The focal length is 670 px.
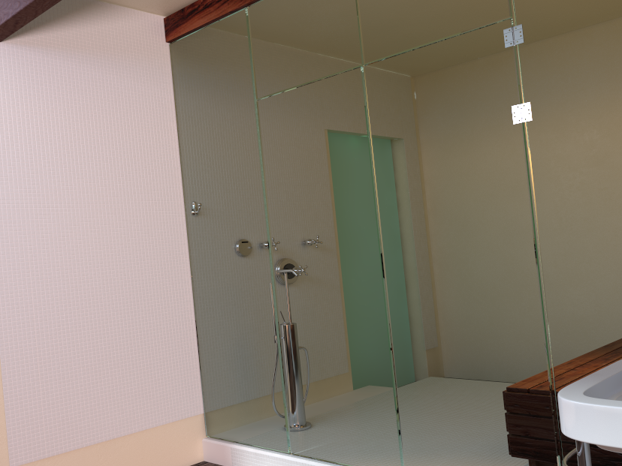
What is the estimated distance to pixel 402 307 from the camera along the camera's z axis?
108 inches

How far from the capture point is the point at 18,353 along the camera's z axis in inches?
119

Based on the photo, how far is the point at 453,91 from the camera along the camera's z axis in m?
2.56

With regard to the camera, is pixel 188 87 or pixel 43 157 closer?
pixel 43 157

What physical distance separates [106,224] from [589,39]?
2.37 m

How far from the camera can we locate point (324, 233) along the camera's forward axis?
3.03m

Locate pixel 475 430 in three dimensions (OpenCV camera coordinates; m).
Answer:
(0.64, 0.76, 2.56)

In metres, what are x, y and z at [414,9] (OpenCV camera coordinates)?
(0.41, -0.90, 2.69)

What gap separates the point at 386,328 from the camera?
282cm

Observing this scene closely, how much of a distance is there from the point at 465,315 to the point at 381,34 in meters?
1.21

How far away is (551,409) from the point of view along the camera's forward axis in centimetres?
234

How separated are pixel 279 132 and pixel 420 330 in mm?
1185

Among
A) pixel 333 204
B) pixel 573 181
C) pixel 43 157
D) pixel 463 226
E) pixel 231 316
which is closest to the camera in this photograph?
pixel 573 181

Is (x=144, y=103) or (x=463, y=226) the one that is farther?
(x=144, y=103)

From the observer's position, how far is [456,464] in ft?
8.63

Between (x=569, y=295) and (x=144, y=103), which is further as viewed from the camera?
(x=144, y=103)

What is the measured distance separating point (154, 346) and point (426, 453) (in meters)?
1.57

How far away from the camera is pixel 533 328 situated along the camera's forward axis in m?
2.37

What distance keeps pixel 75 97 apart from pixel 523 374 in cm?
248

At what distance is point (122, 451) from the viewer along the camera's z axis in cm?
337

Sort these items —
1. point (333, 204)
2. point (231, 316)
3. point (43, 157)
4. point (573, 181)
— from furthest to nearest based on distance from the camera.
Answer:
point (231, 316), point (43, 157), point (333, 204), point (573, 181)

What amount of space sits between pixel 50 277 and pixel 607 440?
2.59 m

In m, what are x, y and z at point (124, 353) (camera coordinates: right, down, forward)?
(-0.96, 0.62, 3.41)
